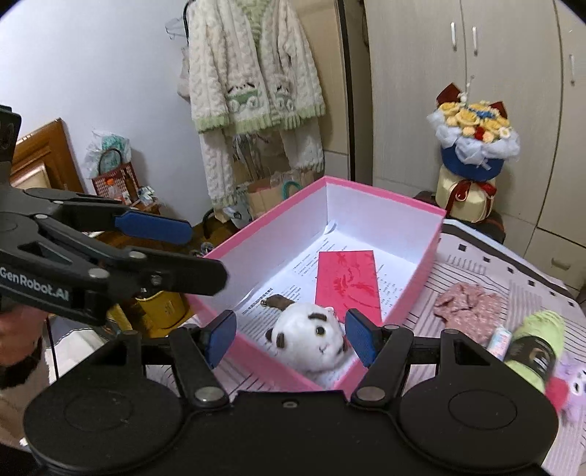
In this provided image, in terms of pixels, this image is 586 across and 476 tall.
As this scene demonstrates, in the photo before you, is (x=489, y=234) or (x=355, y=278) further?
(x=489, y=234)

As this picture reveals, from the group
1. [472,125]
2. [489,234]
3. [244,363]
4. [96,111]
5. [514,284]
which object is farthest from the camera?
[96,111]

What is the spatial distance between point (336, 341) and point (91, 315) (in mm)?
229

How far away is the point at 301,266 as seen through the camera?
439 mm

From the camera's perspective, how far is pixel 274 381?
0.25 m

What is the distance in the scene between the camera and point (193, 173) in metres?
1.55

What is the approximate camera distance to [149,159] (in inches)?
51.49

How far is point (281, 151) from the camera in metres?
1.39

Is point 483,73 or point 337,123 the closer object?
point 483,73

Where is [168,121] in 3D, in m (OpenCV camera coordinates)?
(-0.676, -0.745, 1.286)

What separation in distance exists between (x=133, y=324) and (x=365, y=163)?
140.8 cm

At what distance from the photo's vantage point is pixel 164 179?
142.7 centimetres

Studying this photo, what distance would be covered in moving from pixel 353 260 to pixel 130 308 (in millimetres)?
1211

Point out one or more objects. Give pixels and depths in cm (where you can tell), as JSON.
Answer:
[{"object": "fleece robe", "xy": [253, 84], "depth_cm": 86.6}, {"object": "striped cloth", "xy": [493, 263], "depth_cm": 39.5}, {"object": "cream tin", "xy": [459, 197], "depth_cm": 67.5}, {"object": "black band", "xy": [536, 340]}, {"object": "pink box", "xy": [263, 223], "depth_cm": 36.6}, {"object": "pink floral cloth", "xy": [470, 307], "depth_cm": 29.9}]

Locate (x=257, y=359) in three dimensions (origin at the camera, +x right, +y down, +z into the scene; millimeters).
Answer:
(-29, 95, 233)

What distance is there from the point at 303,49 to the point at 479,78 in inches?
27.28

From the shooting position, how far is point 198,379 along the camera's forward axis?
6.2 cm

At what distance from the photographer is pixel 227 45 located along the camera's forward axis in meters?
0.76
